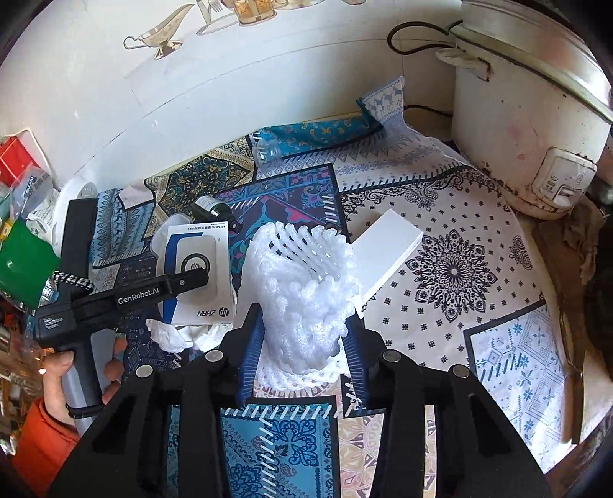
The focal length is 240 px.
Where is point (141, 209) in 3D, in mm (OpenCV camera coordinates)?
(-353, -97, 433)

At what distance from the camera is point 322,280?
12.2 centimetres

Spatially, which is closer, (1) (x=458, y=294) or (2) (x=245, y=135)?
(1) (x=458, y=294)

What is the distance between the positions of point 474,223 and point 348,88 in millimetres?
272

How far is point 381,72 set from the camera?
10.63 inches

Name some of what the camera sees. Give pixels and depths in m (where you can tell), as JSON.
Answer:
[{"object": "flat white box", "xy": [387, 252], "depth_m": 0.227}, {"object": "white rice cooker", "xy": [517, 115]}, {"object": "white foam net", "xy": [302, 276]}]

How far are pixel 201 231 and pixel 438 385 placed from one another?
0.845ft

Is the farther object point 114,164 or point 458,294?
point 114,164

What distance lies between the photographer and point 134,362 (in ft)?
0.817

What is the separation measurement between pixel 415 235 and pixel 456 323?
10.1 cm

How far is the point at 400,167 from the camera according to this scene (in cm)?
30.6

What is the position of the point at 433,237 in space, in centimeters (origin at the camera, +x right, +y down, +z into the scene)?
(15.3, -1.8, 23.9)

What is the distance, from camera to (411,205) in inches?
10.56

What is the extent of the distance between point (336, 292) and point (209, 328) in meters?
0.159

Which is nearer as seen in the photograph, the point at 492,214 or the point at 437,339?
the point at 437,339

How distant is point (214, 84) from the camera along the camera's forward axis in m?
0.283

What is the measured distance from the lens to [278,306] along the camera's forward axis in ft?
0.365

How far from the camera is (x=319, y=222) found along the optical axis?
290 mm
